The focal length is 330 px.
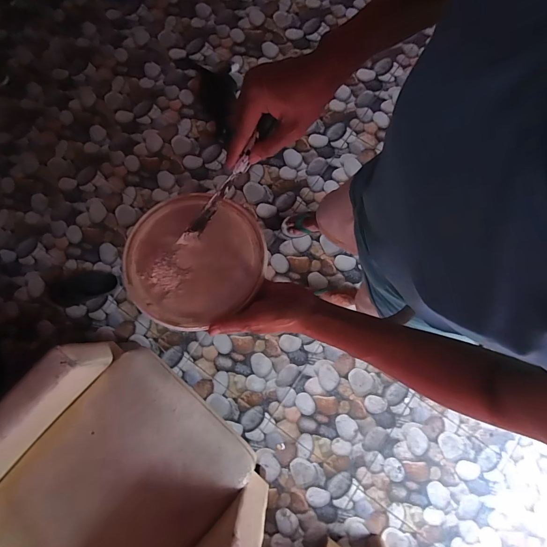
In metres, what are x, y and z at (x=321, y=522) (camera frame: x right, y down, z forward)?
(0.176, 0.917, 1.220)

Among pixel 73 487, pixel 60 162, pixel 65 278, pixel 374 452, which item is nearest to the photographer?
pixel 73 487

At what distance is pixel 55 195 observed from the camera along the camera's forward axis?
1441mm

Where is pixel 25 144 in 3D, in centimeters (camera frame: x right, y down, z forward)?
(-114.2, -59.7, 152.2)

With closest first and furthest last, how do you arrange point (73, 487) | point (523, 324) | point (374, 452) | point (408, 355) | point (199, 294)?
point (523, 324) → point (408, 355) → point (199, 294) → point (73, 487) → point (374, 452)

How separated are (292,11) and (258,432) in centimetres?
195.5

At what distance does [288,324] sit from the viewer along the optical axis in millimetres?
366

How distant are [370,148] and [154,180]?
0.973 meters

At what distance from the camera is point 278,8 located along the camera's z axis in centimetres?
165.1

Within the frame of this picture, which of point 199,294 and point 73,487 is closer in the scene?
point 199,294

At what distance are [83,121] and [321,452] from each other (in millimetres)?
1798

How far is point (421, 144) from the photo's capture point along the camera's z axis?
225 mm

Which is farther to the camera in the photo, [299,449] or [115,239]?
[115,239]

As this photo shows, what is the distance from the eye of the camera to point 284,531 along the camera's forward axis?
1.233 meters

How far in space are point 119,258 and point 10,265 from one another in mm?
466

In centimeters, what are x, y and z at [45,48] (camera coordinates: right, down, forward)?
(-112.0, -110.8, 162.0)

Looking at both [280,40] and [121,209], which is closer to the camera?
[121,209]

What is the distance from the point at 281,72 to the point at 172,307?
0.286 m

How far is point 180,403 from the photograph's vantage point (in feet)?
3.061

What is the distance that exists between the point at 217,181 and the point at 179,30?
0.817 m

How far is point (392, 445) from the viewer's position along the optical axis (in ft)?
4.143

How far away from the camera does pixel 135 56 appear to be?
5.151 ft

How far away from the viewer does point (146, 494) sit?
2.793 ft
